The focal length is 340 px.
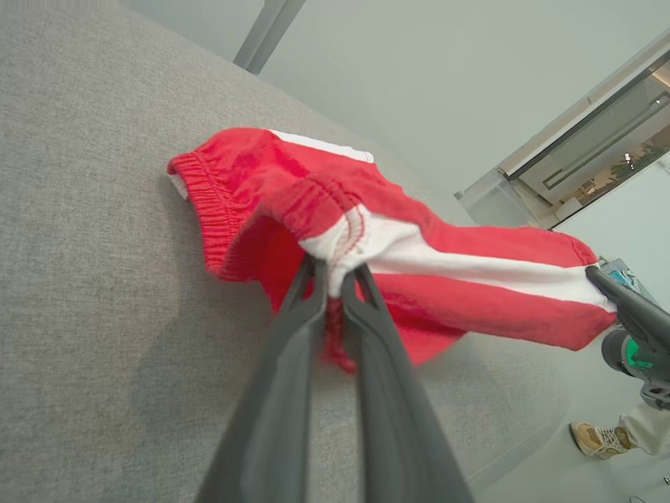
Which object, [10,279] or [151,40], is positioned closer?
[10,279]

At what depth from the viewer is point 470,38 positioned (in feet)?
2.611

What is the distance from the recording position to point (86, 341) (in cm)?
13.4

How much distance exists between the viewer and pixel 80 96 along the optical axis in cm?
19.0

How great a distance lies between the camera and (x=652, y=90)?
3.528m

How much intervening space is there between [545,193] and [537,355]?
4.481m

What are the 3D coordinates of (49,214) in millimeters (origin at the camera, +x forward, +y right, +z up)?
(146, -130, 17)

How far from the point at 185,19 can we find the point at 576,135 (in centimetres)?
466.2

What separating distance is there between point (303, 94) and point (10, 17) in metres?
0.652

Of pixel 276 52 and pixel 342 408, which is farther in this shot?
pixel 276 52

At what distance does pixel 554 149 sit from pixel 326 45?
4.371m

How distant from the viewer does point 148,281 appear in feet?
0.533

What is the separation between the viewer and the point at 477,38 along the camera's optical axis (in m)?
0.801

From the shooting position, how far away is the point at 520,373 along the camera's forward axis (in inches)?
17.52

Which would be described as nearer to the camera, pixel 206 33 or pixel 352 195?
pixel 352 195

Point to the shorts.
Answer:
(487, 301)

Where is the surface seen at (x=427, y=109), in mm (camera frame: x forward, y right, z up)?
(940, 254, 392)

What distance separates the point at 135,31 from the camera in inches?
10.82
